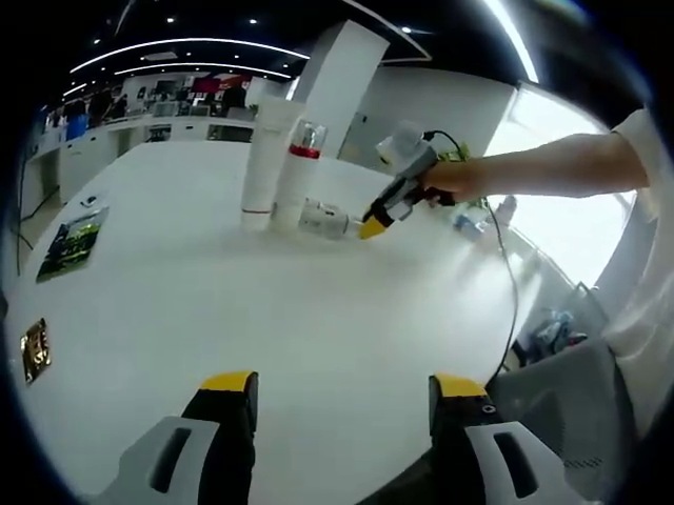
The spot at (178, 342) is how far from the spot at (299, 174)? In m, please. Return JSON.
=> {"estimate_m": 0.237}
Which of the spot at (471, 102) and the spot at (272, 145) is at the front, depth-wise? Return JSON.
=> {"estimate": "spot at (272, 145)"}
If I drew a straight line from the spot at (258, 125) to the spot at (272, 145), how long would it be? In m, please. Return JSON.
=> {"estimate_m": 0.032}
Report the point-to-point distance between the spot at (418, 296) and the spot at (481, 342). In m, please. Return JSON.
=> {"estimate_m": 0.130}
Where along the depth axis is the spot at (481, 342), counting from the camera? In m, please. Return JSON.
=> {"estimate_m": 0.288}
